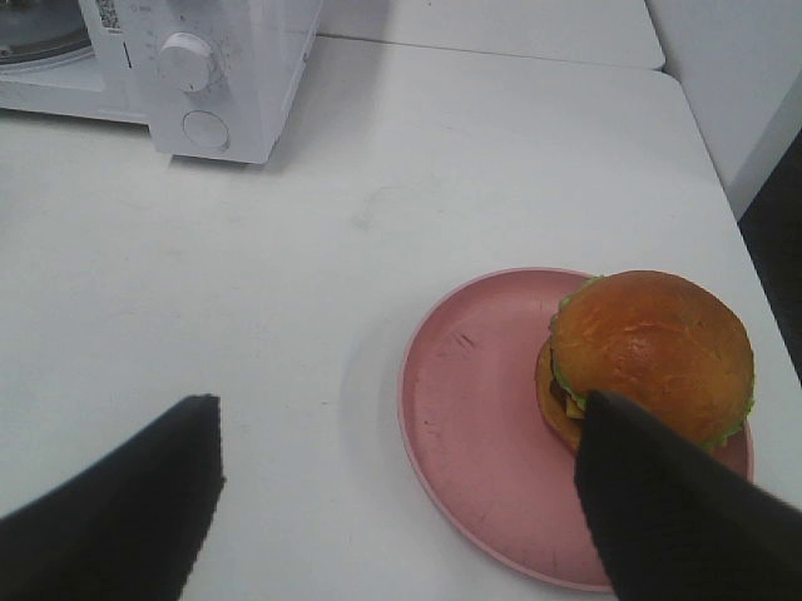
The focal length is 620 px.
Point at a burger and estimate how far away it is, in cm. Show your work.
Location: (652, 351)
Endpoints: (538, 361), (753, 363)
Apparent size = √((753 − 538)² + (363 − 361)²) = 215 px
Real size ≈ 11.8 cm
Distance = focal length × real size / apparent size = 620 × 11.8 / 215 = 34.0 cm
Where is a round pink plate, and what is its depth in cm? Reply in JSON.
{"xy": [476, 425], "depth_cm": 39.0}
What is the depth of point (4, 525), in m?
0.075
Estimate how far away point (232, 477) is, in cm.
36.5
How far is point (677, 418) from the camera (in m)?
0.320
